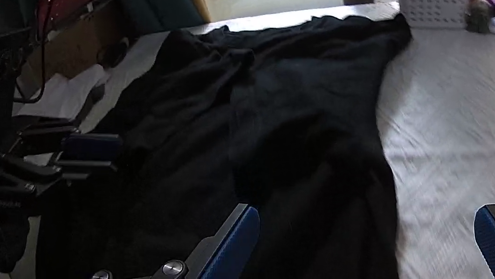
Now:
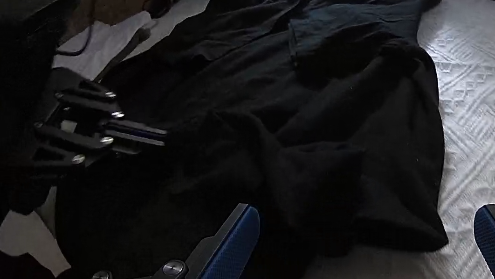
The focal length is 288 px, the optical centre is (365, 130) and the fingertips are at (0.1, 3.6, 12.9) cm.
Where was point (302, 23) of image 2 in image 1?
[245, 94]
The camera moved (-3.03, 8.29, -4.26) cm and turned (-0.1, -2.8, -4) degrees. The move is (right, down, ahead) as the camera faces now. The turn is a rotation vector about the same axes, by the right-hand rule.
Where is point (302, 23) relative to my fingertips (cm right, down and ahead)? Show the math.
Same point in image 1: (245, 94)
Lens distortion: too large to triangulate
Estimated depth: about 31.8 cm
Right of the camera: about -7.5 cm
Down from the camera: about -12.6 cm
Offset = (right, down, depth) - fingertips = (-7.5, -12.6, 31.8) - (0.1, 3.6, 12.9) = (-7.6, -16.2, 18.9) cm
Between the fingers? no
